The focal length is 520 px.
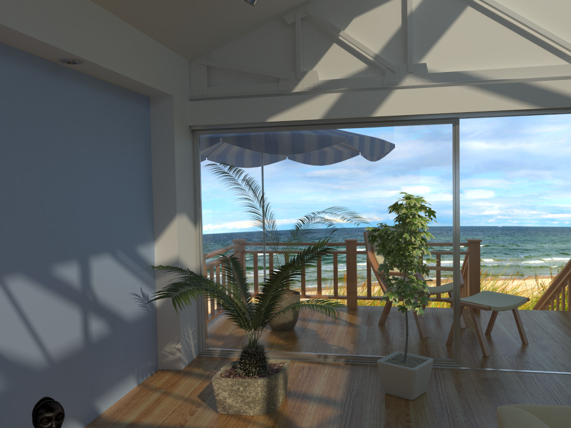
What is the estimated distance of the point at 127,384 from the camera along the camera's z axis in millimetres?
3760

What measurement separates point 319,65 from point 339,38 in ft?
0.87

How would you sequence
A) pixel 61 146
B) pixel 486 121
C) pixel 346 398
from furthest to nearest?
1. pixel 486 121
2. pixel 346 398
3. pixel 61 146

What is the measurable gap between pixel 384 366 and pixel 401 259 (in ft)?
2.59

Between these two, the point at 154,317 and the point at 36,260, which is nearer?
the point at 36,260

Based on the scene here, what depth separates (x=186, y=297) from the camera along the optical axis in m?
2.93

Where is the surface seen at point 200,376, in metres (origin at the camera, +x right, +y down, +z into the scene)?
(-0.66, 1.27, 4.08)

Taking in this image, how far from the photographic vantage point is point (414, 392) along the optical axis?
3542 mm

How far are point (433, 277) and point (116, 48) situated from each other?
289 centimetres

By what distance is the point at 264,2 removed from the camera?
3919mm

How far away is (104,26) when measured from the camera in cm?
313

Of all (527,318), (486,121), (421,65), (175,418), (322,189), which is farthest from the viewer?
(486,121)

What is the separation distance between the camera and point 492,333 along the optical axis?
511 cm

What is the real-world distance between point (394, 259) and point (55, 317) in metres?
2.09

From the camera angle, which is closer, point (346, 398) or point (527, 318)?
point (346, 398)

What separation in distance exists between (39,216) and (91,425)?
137 cm

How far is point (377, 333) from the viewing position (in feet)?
14.2

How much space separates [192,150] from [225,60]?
2.65ft

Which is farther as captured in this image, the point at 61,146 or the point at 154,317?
the point at 154,317

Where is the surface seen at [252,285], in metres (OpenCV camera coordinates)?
(-0.29, 0.62, 4.52)

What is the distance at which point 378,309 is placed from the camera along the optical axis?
431 centimetres

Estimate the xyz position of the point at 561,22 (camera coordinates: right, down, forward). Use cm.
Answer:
(205, -142, 391)

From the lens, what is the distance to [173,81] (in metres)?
4.14
